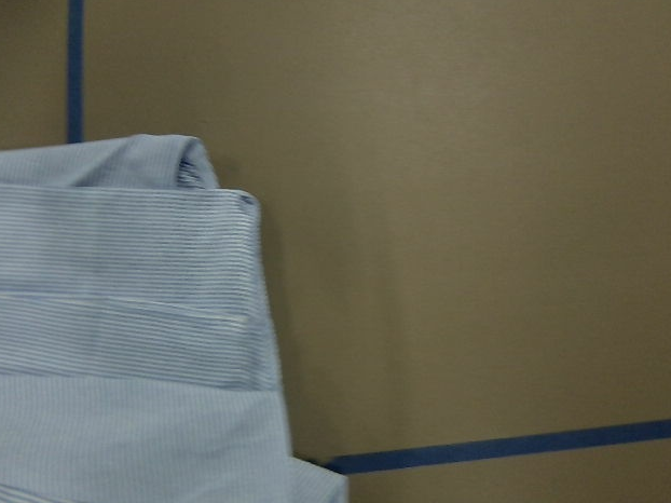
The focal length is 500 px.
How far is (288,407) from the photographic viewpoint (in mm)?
275

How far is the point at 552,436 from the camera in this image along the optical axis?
273 millimetres

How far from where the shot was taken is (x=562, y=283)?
0.943 ft

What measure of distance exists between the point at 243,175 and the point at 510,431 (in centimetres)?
21.0

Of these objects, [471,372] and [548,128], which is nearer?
[471,372]

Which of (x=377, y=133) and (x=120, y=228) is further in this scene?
(x=377, y=133)

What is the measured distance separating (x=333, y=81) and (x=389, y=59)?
0.038m

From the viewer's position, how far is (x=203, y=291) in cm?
27.0

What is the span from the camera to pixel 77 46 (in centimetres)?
31.2

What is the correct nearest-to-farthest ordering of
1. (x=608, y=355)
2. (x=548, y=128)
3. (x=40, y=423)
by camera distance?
1. (x=40, y=423)
2. (x=608, y=355)
3. (x=548, y=128)

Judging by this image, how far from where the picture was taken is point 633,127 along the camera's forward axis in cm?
30.5

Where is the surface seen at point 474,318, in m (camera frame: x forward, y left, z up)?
(0.283, -0.079, -0.038)

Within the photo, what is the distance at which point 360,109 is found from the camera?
0.306 m

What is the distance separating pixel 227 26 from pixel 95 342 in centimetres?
20.6

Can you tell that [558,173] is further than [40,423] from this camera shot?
Yes

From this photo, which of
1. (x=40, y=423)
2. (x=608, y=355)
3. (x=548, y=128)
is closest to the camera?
(x=40, y=423)

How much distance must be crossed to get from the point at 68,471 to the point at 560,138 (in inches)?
12.92

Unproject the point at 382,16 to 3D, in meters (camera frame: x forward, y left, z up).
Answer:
(0.317, -0.030, 0.149)

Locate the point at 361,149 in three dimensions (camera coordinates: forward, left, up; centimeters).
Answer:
(30.1, -1.6, 6.2)

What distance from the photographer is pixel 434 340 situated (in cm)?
28.1

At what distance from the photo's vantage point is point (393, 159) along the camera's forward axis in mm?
300

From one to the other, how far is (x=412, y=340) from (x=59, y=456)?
192 millimetres

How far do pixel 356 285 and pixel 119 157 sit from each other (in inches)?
5.99
